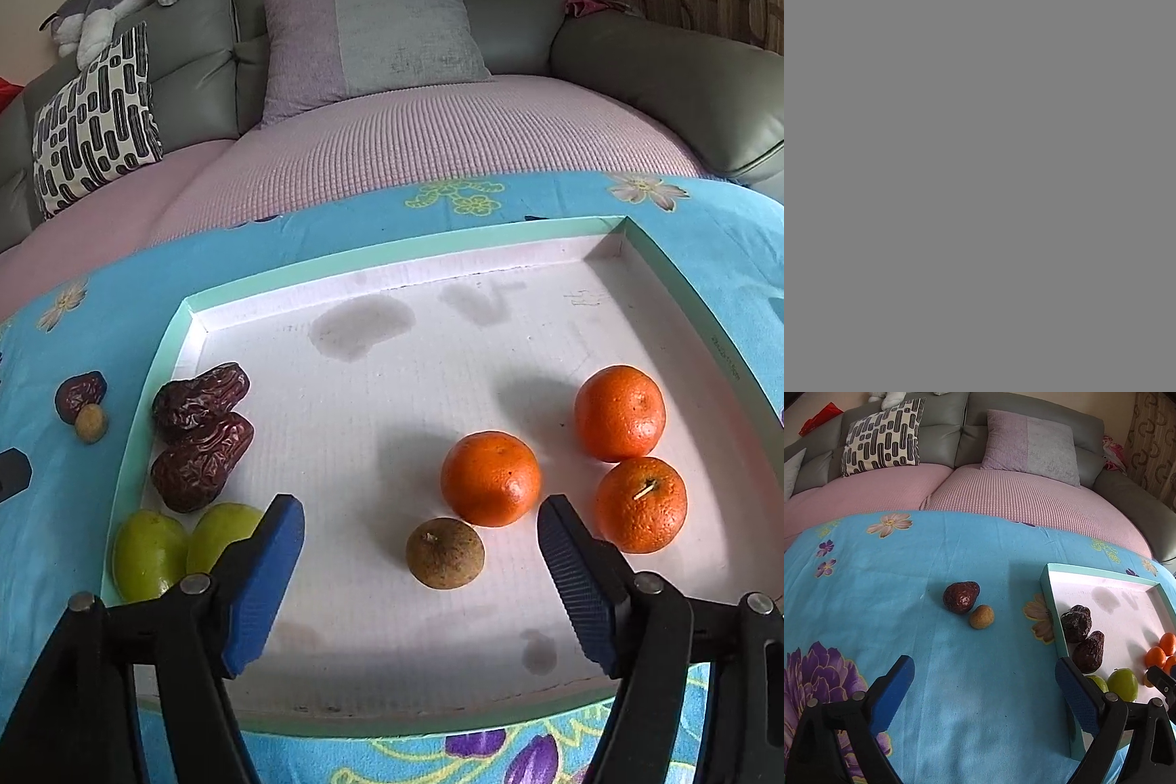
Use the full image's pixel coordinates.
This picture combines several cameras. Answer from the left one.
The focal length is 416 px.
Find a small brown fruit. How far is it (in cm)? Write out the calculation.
Position in the image: (445, 553)
Opposite edges: (405, 553), (485, 553)
Size in pixels = 485 − 405 = 80 px
Physical size ≈ 2.6 cm
Distance = focal length × physical size / size in pixels = 416 × 2.6 / 80 = 13.5 cm
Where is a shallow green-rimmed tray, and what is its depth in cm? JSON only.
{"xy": [677, 281], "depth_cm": 18.4}
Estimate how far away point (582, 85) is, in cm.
55.1
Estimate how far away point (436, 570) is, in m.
0.124
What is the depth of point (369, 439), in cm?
18.1
